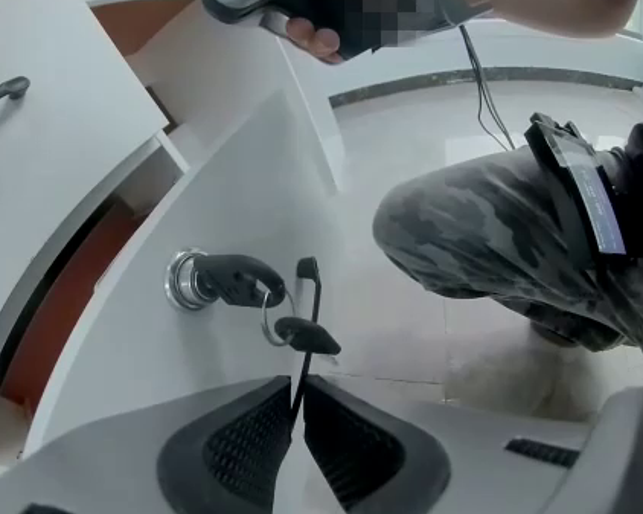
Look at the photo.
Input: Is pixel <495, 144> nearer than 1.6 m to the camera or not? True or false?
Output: True.
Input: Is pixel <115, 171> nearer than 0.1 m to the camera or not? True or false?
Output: False.
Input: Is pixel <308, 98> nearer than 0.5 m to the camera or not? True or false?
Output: False.
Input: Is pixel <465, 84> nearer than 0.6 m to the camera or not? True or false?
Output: False.
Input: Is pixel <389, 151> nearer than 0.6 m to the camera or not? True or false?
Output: False.
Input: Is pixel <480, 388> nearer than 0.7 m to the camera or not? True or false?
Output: True.
